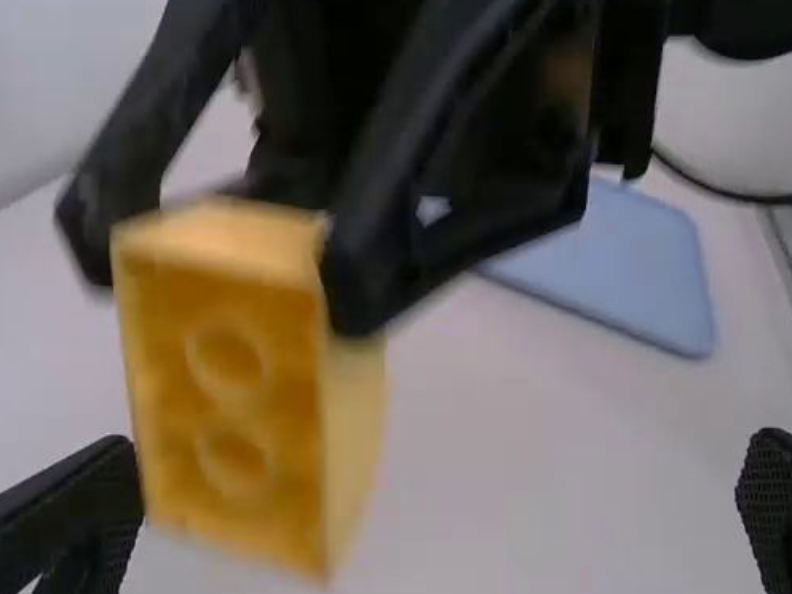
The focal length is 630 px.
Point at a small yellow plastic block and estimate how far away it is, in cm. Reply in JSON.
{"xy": [235, 379], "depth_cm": 7.6}
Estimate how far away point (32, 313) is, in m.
0.39
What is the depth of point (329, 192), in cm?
13.7
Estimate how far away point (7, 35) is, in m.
0.43
